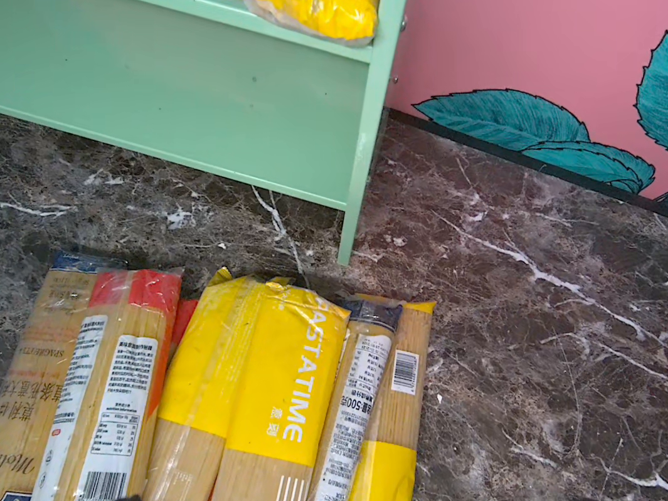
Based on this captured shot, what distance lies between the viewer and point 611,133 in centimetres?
53.8

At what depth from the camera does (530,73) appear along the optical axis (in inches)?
20.51

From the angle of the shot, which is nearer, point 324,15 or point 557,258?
point 324,15

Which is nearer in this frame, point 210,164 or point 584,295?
point 210,164

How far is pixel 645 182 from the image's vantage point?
57.1cm

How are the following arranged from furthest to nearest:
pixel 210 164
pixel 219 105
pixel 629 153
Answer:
pixel 629 153 → pixel 219 105 → pixel 210 164

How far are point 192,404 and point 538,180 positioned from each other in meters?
0.490

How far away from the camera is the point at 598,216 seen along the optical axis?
0.540 metres

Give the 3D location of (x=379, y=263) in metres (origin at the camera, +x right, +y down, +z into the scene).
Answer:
(0.055, 0.016, 0.496)

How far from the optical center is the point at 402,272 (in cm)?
49.2

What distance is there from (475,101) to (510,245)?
0.635 feet

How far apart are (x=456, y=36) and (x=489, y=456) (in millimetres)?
448

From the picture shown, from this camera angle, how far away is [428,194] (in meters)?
0.541

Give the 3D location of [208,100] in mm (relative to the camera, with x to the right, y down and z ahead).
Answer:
(-119, -132, 421)

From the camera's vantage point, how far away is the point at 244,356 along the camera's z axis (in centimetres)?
39.6

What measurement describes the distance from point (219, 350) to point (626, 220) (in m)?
0.525

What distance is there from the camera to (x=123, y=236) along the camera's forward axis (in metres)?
0.496

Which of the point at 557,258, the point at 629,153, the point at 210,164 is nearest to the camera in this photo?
the point at 210,164

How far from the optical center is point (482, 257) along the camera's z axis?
0.506m

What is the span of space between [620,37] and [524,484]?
0.447 metres

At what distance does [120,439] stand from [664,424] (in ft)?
1.753

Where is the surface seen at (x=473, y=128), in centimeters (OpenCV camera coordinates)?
(20.1, -16.0, 61.0)

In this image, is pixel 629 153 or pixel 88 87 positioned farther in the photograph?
pixel 629 153
